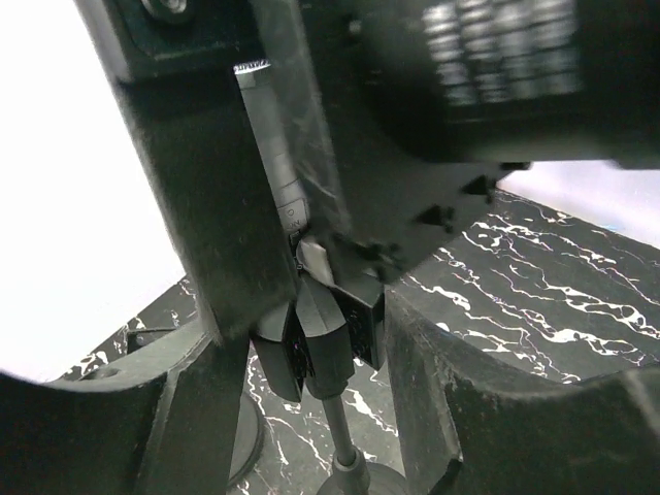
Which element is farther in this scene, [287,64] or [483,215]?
[483,215]

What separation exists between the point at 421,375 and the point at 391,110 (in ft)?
0.181

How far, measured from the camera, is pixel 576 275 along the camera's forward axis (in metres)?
0.495

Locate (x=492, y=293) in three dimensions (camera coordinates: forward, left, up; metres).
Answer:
(0.504, -0.213, -0.053)

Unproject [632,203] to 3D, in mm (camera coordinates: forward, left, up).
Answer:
(507, -394, 60)

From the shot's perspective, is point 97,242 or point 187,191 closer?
point 187,191

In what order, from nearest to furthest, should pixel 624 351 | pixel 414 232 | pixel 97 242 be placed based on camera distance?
pixel 414 232, pixel 624 351, pixel 97 242

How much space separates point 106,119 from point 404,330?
49.0 centimetres

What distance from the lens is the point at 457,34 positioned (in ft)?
0.175

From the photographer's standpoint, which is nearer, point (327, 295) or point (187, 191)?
point (187, 191)

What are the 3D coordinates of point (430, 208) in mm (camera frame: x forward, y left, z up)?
(86, -23, 9)

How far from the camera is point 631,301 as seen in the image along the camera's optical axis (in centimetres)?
45.9

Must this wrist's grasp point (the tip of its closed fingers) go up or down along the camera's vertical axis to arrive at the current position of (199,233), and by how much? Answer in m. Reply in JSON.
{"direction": "up", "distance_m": 0.022}

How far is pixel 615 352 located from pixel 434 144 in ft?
1.577

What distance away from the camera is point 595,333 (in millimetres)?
445

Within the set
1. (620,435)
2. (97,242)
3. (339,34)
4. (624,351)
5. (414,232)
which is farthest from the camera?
(97,242)

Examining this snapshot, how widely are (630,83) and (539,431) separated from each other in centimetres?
4.2

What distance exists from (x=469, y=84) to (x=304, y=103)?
0.025m

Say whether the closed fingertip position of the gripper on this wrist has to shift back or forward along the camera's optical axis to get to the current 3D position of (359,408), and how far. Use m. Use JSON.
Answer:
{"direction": "forward", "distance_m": 0.298}

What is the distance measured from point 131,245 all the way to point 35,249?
0.112 meters

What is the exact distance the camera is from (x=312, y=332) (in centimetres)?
11.3

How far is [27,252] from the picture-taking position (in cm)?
47.1

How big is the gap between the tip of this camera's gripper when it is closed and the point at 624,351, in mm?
437

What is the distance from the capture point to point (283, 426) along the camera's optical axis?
1.483ft

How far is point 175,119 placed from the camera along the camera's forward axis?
70mm

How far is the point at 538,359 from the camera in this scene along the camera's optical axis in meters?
0.441

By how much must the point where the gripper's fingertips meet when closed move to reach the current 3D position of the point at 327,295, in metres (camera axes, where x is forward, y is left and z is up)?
(-0.031, -0.003, 0.005)
